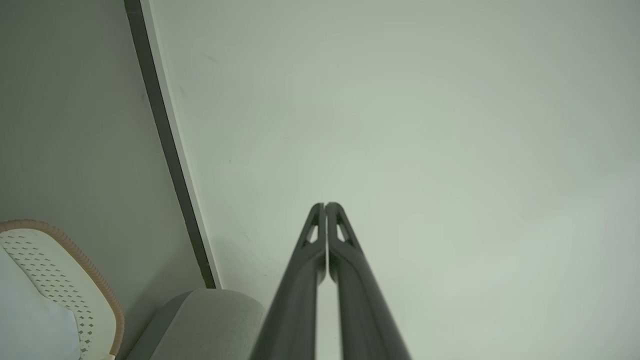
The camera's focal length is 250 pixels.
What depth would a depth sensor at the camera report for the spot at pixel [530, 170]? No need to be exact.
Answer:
723 millimetres
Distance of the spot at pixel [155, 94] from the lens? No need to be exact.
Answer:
647 millimetres
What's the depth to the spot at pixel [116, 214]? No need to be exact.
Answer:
561 millimetres
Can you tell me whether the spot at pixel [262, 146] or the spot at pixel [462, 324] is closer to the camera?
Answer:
the spot at pixel [262, 146]
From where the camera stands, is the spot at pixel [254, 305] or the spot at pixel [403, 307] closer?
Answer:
the spot at pixel [254, 305]
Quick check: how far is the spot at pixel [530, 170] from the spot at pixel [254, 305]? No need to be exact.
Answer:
924 millimetres
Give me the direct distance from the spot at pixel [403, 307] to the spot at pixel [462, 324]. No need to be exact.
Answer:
295 millimetres
